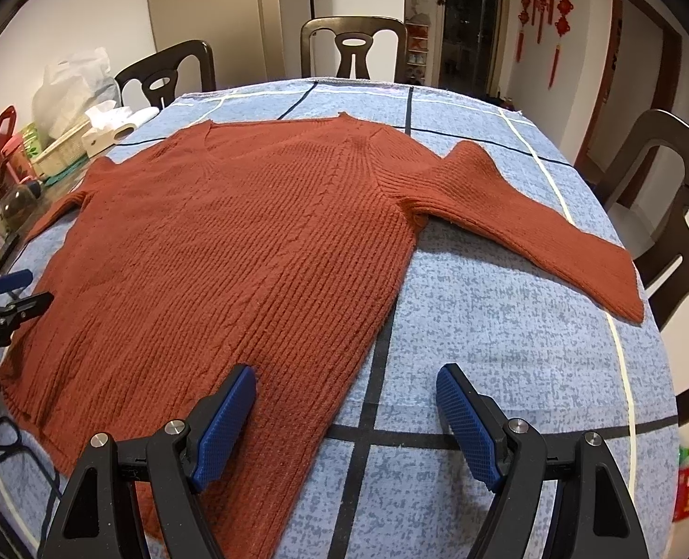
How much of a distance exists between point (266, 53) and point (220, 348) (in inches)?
45.48

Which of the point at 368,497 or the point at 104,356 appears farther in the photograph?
the point at 104,356

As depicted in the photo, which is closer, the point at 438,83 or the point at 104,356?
the point at 104,356

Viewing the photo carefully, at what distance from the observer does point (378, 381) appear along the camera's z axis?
121 mm

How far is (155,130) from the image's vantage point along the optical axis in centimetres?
37.5

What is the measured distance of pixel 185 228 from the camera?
185mm

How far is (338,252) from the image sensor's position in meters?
0.159

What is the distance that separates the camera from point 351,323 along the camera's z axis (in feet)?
0.434

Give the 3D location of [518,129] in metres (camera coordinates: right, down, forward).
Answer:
(0.265, -0.234, 0.338)

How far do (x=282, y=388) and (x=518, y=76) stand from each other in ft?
11.140

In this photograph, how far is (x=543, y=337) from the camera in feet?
0.419

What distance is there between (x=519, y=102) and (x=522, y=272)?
312.3 centimetres

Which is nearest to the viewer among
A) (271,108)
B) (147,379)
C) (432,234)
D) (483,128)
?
(147,379)

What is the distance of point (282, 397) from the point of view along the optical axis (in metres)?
0.111

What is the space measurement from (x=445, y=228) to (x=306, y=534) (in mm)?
187

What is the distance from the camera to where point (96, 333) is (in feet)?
0.422

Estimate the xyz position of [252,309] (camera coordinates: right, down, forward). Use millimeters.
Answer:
(-45, 15, 135)

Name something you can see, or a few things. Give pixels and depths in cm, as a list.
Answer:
- rust-red ribbed knit sweater (234, 260): 16.1 cm
